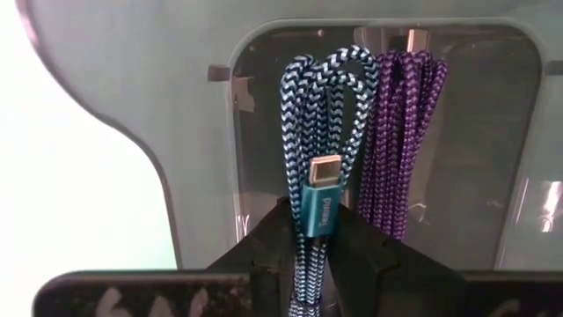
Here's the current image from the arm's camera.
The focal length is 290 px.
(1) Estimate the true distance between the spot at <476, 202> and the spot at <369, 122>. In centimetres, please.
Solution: 7.1
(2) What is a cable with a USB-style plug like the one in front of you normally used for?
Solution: It is normally used to charge devices or transfer data between them.
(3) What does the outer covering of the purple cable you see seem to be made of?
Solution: It seems to be made of braided fabric, such as nylon.
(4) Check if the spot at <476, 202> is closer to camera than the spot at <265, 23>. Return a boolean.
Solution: False
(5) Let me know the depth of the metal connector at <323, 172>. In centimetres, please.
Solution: 8.3
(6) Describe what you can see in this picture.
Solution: A bundled blue-and-white braided cable with a teal plug is between my dark gripper fingers, with a purple braided cable behind it in a grey container.
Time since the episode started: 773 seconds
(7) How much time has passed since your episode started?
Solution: 773 seconds
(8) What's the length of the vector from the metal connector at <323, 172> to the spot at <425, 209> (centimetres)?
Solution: 6.9
